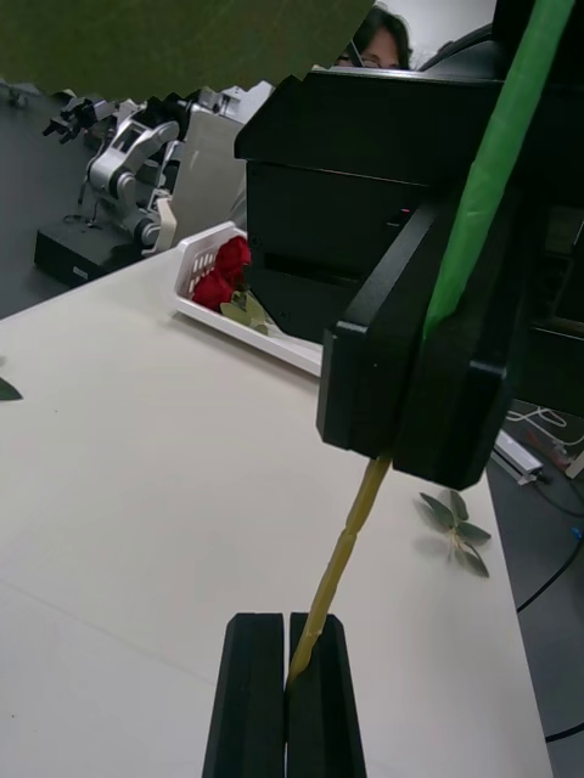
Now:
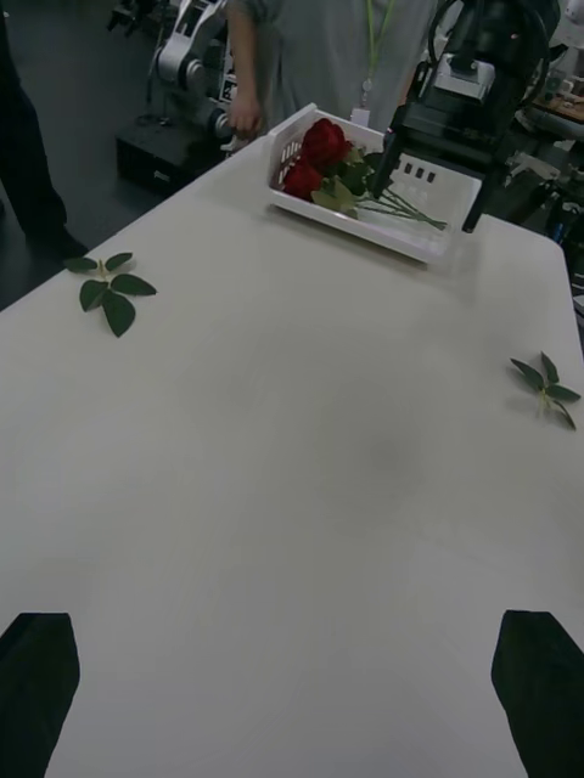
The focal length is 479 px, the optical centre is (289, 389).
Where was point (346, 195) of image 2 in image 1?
[257, 310]
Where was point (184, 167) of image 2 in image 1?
[104, 266]
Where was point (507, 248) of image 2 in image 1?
hidden
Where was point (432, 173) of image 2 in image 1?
hidden
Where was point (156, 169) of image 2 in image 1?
[75, 265]
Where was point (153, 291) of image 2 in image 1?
[18, 396]
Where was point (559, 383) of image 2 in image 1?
[468, 520]
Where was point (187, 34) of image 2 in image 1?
[123, 151]
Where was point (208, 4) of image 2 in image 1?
[146, 129]
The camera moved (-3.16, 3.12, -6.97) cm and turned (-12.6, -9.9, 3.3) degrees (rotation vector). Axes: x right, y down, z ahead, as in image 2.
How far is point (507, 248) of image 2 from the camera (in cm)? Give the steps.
Same point in image 1: hidden, so can't triangulate
Estimated depth ≈ 96.6 cm
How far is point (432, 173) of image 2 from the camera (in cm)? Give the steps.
Same point in image 1: hidden, so can't triangulate
Estimated depth ≈ 96.0 cm
